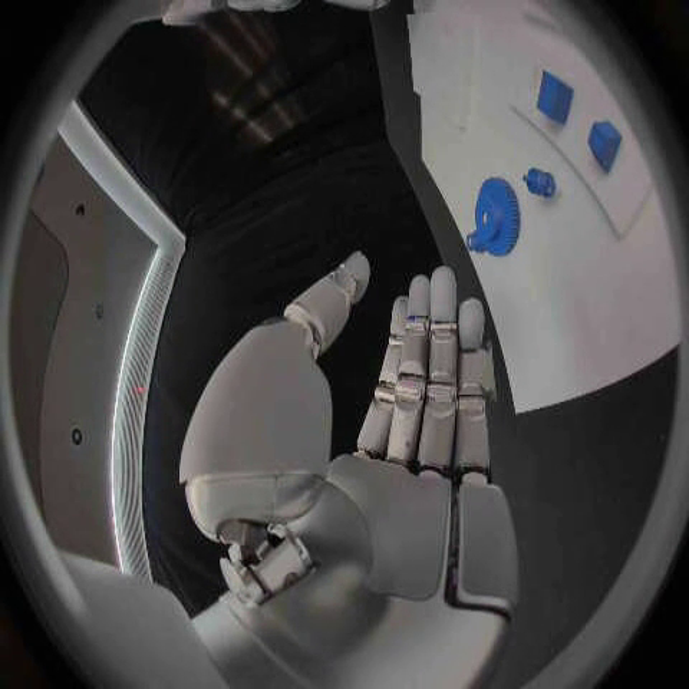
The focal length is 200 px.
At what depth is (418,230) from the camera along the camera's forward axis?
2.336 ft

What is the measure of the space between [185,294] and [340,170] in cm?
115.4

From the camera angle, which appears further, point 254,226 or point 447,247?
point 254,226

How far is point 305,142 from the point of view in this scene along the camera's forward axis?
0.856m

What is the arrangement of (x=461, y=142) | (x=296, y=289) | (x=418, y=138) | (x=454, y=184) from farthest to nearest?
(x=296, y=289)
(x=418, y=138)
(x=454, y=184)
(x=461, y=142)

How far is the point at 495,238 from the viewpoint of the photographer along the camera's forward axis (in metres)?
0.147

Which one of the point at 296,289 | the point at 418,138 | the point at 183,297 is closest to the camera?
the point at 418,138

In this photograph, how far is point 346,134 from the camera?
84.1cm

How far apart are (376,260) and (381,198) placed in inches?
11.13

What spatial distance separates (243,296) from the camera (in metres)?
0.873

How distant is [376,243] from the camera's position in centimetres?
75.9

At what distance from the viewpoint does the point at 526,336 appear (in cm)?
14.8

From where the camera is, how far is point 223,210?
3.594 ft

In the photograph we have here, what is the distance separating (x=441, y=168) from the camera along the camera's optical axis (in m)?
0.230

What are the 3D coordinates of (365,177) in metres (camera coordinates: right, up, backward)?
(0.085, 0.673, -0.854)

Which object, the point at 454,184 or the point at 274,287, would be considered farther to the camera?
the point at 274,287

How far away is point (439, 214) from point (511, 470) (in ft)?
1.177

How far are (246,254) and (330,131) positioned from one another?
0.707m

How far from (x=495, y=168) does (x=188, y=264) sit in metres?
1.654

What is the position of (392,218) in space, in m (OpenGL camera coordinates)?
(0.189, 0.432, -0.769)

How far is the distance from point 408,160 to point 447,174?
0.703 ft

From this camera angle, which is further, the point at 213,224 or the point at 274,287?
the point at 213,224

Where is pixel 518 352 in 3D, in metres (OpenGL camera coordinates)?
(0.181, -0.006, -0.163)
